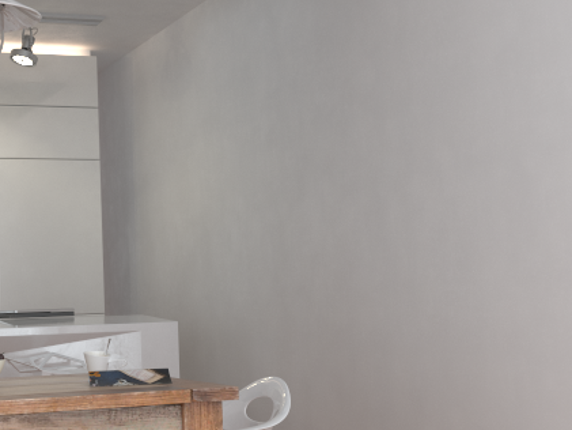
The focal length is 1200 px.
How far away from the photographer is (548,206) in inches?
146

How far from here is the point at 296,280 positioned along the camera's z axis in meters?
5.29

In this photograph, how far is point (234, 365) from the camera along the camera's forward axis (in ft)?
19.5

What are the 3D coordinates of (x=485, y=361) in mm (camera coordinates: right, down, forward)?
(654, 482, 4000)

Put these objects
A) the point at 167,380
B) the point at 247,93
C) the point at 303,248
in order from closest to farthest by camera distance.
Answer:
the point at 167,380 → the point at 303,248 → the point at 247,93

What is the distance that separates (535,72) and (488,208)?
0.48 m

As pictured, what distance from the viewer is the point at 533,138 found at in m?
3.78

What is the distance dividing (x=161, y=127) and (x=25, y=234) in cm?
100

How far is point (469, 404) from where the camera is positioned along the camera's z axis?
4085mm

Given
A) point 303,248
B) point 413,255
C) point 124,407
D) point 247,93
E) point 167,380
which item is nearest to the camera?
point 124,407

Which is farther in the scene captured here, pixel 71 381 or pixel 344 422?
pixel 344 422

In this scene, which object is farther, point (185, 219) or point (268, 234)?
point (185, 219)

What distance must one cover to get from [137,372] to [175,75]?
143 inches

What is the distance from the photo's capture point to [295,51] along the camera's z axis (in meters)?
5.30

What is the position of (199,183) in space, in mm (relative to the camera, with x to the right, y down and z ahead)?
(-460, -168, 6364)

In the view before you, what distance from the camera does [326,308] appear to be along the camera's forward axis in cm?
503

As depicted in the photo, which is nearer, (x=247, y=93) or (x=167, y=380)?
(x=167, y=380)

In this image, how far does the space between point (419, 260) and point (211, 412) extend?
1.57 meters

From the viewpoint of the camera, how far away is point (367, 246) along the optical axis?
4.72 metres

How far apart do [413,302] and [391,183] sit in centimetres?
47

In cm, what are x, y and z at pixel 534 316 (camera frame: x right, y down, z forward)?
(76, 31, 377)

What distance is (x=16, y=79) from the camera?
6.96m

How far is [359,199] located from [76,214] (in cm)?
273
